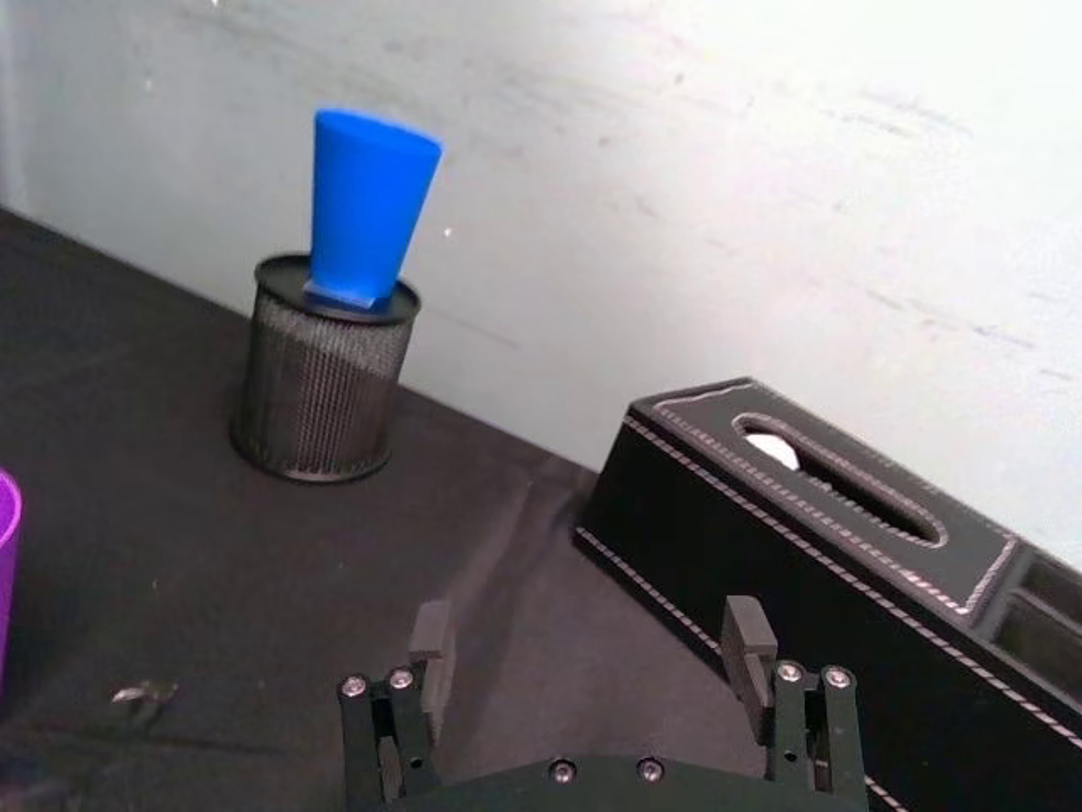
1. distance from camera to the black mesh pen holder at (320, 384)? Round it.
About 33 cm.
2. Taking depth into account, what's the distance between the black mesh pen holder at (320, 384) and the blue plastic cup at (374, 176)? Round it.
About 10 cm.
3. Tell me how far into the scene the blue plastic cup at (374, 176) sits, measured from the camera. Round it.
About 31 cm.
